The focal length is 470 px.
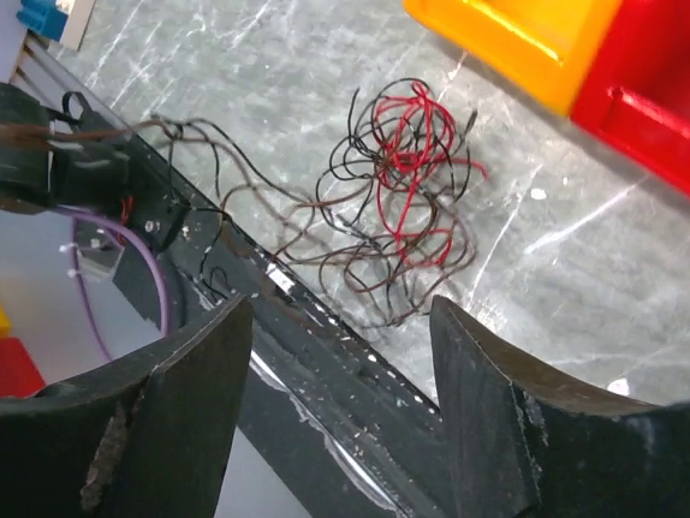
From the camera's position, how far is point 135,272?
43.9cm

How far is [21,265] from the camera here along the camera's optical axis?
0.56 m

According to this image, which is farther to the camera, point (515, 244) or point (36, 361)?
point (36, 361)

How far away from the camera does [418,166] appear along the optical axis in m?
0.29

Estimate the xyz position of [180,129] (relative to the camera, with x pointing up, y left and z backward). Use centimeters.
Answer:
(11.6, 14.7, -42.3)

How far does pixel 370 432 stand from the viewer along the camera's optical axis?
11.87 inches

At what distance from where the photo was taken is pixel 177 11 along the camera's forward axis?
43.8 cm

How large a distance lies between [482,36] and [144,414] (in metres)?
0.24

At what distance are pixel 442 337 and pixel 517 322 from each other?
14.9cm

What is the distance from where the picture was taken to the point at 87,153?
0.41 meters

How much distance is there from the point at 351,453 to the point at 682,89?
27.5 cm

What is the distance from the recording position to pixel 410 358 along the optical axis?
292 millimetres

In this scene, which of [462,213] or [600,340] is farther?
[462,213]

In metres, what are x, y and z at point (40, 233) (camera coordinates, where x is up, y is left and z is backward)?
(0.029, 0.348, -0.543)

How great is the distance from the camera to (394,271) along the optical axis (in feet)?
0.99

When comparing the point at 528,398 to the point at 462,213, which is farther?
the point at 462,213

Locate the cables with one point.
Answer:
(393, 207)

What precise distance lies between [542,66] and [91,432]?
0.23 m
